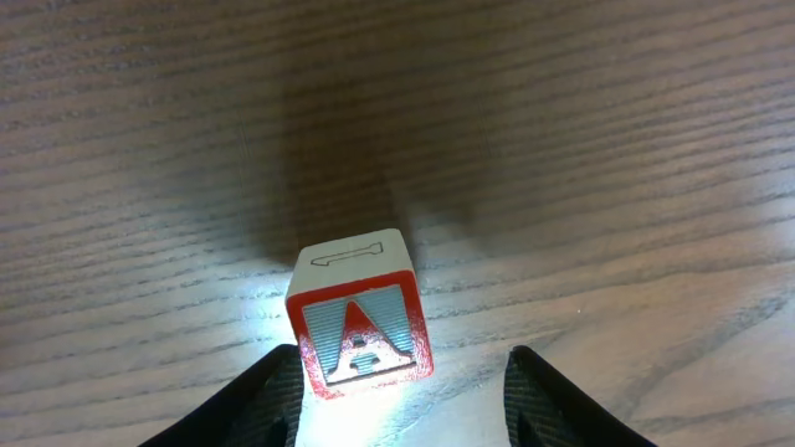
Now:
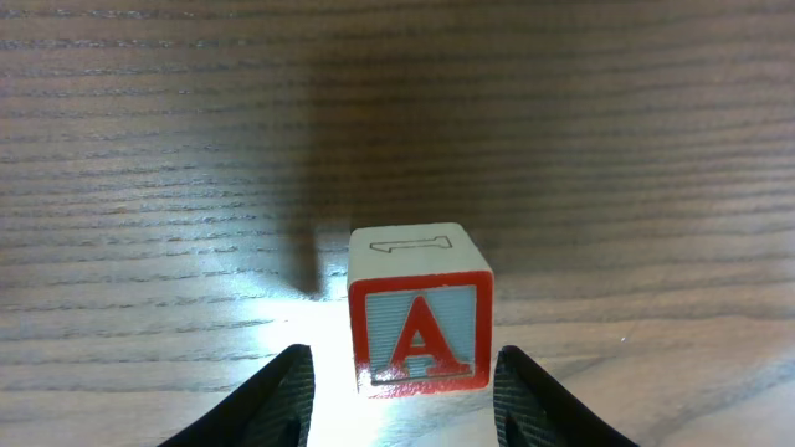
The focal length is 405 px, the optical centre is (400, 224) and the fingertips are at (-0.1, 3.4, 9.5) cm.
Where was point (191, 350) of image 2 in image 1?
[178, 379]
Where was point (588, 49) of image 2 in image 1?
[510, 45]
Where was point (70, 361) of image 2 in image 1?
[70, 405]
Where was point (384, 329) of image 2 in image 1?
[326, 335]
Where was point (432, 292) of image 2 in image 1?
[362, 296]
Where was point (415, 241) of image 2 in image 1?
[352, 251]
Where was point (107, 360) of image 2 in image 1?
[103, 399]
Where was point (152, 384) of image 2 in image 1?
[147, 415]
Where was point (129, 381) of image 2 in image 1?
[127, 415]
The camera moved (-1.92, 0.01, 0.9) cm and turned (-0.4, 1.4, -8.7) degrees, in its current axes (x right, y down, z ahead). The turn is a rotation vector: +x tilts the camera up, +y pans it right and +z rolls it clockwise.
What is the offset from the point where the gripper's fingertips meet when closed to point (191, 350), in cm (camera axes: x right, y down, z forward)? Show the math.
In image 1: (178, 379)
Lens distortion: small
With the camera's turn undone = (178, 379) rotated by (0.4, -1.4, 8.7) degrees = (144, 341)
Shift in x = 144 − 191 = -47 px
Pixels from centre = 144 − 400 = -256 px
Depth = (focal length × move right − pixels from centre × move ahead) / shift = (405 × (-1.92) − (-256) × 0.9) / (-47) = (-777.6 − (-230.4)) / (-47) = -547.2 / (-47) = 11.6 cm
Right of the camera = (x − centre x) × depth / focal length = (191 − 400) × 11.6 / 405 = -6.0 cm
Down from the camera = (y − centre y) × depth / focal length = (350 − 224) × 11.6 / 405 = 3.6 cm
From the fingertips = (right, down, depth) − fingertips = (-6.0, 3.6, 11.6) − (-0.1, 3.4, 9.5) = (-5.9, 0.2, 2.1) cm
Between the fingers? no
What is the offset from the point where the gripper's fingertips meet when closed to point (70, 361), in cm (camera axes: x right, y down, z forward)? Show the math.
In image 1: (70, 405)
Lens distortion: small
With the camera's turn undone = (70, 405) rotated by (0.4, -1.4, 8.7) degrees = (30, 352)
Shift in x = 30 − 70 = -40 px
Pixels from centre = 30 − 400 = -370 px
Depth = (focal length × move right − pixels from centre × move ahead) / shift = (405 × (-1.92) − (-370) × 0.9) / (-40) = (-777.6 − (-333)) / (-40) = -444.6 / (-40) = 11.1 cm
Right of the camera ≈ -9.2 cm
Down from the camera ≈ 3.8 cm
From the fingertips = (right, down, depth) − fingertips = (-9.2, 3.8, 11.1) − (-0.1, 3.4, 9.5) = (-9.1, 0.4, 1.6) cm
Between the fingers? no
